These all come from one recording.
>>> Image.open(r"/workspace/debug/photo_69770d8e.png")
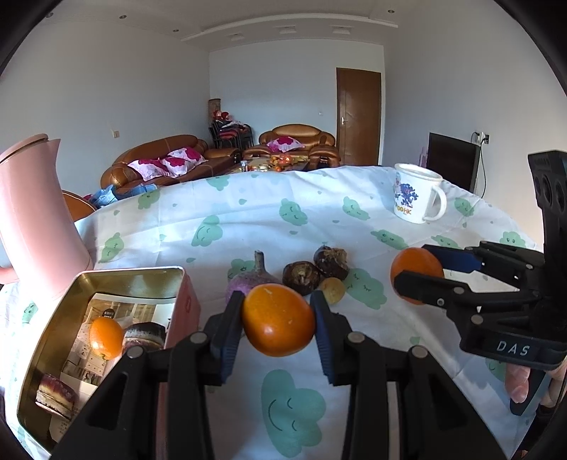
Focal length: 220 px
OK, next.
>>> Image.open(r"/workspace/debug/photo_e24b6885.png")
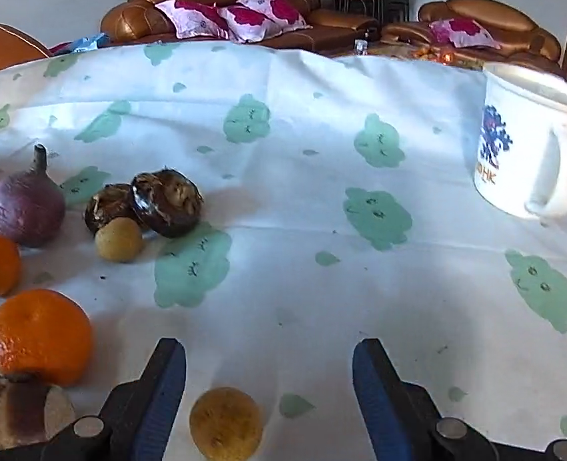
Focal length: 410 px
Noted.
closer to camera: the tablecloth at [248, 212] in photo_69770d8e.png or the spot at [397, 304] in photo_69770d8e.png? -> the spot at [397, 304] in photo_69770d8e.png
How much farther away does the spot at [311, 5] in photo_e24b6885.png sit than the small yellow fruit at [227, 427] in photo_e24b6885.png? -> 10.4 feet
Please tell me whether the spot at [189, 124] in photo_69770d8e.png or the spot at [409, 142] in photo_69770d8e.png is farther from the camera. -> the spot at [189, 124] in photo_69770d8e.png
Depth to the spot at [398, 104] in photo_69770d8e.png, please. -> 8.6 feet
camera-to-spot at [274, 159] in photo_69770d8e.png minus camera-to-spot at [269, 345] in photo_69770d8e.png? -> 6.5 feet
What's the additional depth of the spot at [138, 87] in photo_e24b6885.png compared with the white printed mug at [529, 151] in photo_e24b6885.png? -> 0.5 feet
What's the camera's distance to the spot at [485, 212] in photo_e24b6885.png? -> 0.9 feet
